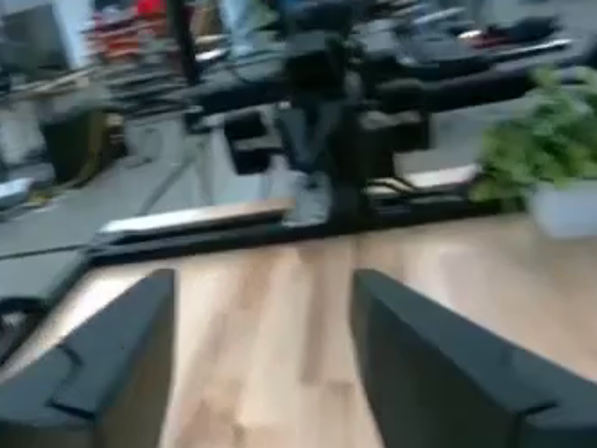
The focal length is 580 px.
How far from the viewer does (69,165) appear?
4.524 m

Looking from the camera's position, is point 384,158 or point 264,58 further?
point 264,58

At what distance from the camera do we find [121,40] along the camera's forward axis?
17.849ft

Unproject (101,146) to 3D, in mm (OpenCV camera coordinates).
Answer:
(-1702, -670, 4797)

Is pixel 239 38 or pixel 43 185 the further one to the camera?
pixel 43 185

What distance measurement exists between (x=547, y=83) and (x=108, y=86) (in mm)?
5514

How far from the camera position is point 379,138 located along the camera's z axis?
543mm

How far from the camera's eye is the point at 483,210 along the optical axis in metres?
0.713

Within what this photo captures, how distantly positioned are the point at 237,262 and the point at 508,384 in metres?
0.662

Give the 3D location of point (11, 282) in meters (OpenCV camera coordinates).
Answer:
(-1.586, 0.327, 3.041)

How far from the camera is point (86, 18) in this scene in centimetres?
526.7

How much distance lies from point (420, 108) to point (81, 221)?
3623mm

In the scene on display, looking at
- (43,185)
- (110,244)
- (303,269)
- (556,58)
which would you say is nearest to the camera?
(303,269)

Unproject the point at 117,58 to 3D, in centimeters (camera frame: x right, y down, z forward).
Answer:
(-178.9, -163.7, 546.7)

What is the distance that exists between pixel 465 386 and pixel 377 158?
0.489 metres

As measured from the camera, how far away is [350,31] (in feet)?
1.879

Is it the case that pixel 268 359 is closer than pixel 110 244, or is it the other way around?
pixel 268 359

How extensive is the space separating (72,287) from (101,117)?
4457 mm

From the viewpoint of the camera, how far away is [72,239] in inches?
137.60

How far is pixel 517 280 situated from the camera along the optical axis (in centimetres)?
57.5

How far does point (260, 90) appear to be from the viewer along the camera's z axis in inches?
46.69

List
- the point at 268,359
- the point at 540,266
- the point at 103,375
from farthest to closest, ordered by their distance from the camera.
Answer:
1. the point at 540,266
2. the point at 268,359
3. the point at 103,375

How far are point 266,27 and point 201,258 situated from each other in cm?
85.0
